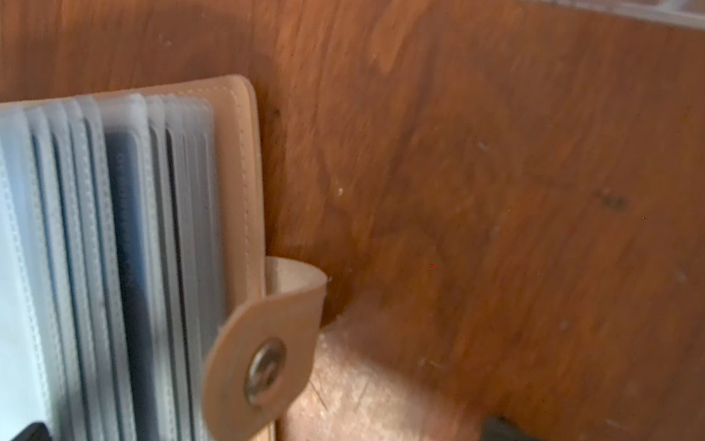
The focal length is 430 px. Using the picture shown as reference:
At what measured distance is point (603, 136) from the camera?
90 millimetres

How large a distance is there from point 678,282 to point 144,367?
10.4 centimetres

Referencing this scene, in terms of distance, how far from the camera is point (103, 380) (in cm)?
7.9

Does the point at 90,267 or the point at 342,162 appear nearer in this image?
the point at 90,267

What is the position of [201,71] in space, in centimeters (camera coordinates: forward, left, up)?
(10.1, 3.8, 3.5)

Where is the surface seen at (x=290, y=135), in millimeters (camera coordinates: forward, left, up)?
(100, 16, 19)

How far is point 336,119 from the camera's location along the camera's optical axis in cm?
9.8

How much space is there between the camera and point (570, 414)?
0.10 meters

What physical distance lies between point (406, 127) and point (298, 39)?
31 millimetres

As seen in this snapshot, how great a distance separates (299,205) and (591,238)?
5.9cm

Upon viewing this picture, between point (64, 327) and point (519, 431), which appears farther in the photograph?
point (519, 431)

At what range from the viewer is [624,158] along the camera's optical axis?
9.0 centimetres

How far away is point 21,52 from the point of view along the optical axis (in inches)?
4.36

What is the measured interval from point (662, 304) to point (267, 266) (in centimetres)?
7.9

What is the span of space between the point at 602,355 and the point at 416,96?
0.06m

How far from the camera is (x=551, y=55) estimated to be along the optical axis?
89 mm

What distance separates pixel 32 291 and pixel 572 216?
105 mm

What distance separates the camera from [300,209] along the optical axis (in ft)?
0.34

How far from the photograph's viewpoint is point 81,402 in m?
0.08

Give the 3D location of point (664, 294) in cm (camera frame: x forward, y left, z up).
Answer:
(9.4, -5.7, -1.3)

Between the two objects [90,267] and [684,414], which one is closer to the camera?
[90,267]
